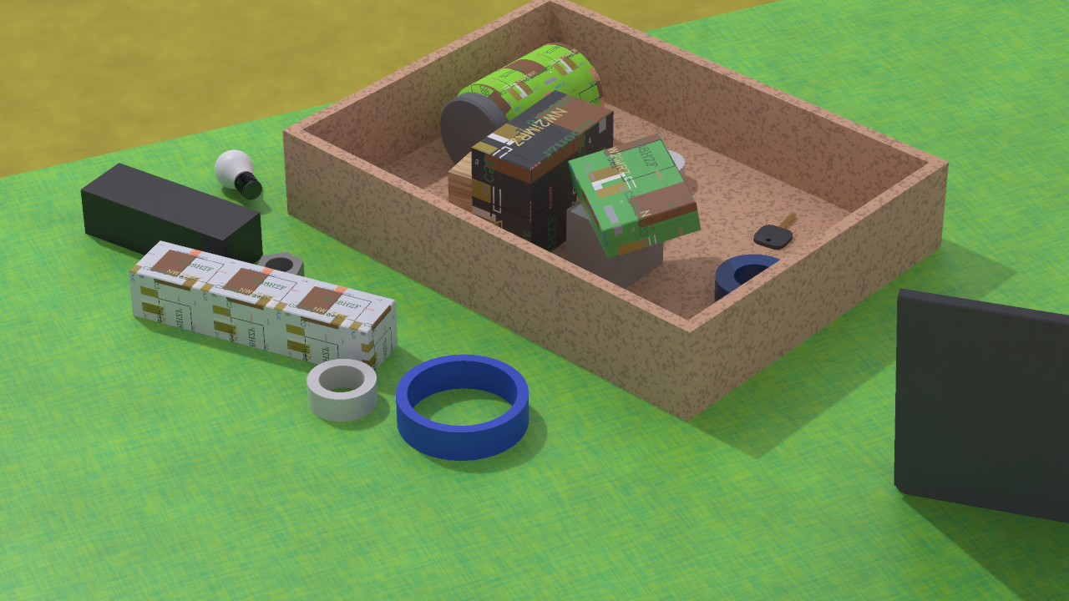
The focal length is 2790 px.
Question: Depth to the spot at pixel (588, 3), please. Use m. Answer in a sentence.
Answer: Judging by eye, the spot at pixel (588, 3) is 3.72 m from the camera.

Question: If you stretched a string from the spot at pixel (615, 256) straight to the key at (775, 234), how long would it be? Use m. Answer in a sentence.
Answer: The distance of the spot at pixel (615, 256) from the key at (775, 234) is about 0.16 m.

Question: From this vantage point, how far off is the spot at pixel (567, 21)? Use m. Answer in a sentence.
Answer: From the viewpoint of this photo, the spot at pixel (567, 21) is 2.28 m away.

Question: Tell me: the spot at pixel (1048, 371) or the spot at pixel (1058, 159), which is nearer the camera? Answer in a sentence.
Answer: Comparing how far the spot at pixel (1048, 371) and the spot at pixel (1058, 159) are from the camera, the nearer is the spot at pixel (1048, 371).

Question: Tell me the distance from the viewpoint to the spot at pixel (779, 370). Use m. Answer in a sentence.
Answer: The estimated depth of the spot at pixel (779, 370) from the camera is 1.98 m.

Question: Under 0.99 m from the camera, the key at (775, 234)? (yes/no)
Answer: No.

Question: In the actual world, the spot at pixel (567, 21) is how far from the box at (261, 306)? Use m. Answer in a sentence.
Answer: The spot at pixel (567, 21) and the box at (261, 306) are 0.44 m apart.

